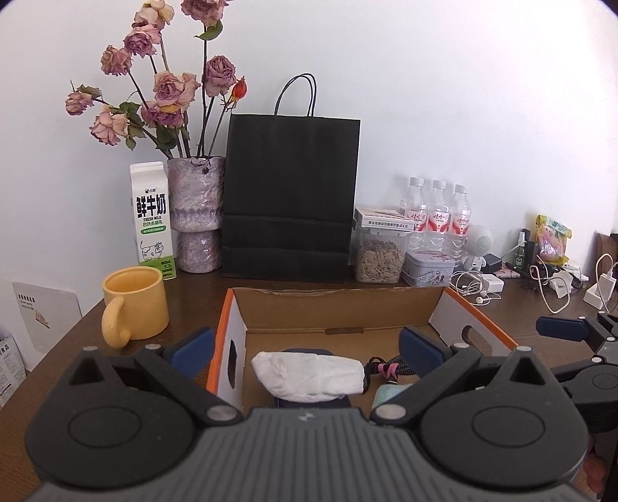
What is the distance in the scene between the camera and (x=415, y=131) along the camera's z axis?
1.971 feet

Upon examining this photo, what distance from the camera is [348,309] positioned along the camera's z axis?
1.323ft

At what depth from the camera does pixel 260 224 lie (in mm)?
550

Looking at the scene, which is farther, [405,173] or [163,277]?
[405,173]

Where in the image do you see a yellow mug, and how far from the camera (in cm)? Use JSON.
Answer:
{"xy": [135, 309], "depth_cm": 32.8}

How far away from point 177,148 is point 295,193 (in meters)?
0.270

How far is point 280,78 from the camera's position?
1.807 ft

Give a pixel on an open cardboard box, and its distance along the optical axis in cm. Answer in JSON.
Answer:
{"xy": [340, 309], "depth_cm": 40.1}

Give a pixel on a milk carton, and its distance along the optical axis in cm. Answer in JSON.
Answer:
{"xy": [153, 220], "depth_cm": 48.3}

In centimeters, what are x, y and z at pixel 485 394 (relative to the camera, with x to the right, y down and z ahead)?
(4.7, 3.6, 5.9)

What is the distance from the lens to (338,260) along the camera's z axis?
57.3 centimetres

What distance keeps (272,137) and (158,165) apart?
227mm

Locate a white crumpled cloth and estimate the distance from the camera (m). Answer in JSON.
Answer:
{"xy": [309, 377], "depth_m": 0.256}

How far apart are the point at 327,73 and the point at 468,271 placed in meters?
0.581

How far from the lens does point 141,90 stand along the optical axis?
1.735ft

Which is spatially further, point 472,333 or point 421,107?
point 421,107

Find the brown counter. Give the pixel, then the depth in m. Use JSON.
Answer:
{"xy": [69, 347], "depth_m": 0.291}

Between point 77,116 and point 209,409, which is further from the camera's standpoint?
point 77,116

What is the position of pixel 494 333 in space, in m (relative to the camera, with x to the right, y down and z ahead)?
(0.234, 0.094, 0.298)

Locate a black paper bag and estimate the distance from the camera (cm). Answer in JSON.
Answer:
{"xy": [290, 197], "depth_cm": 53.7}

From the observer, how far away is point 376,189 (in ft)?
2.114

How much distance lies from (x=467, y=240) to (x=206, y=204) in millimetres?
614

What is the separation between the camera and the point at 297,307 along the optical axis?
39.1cm
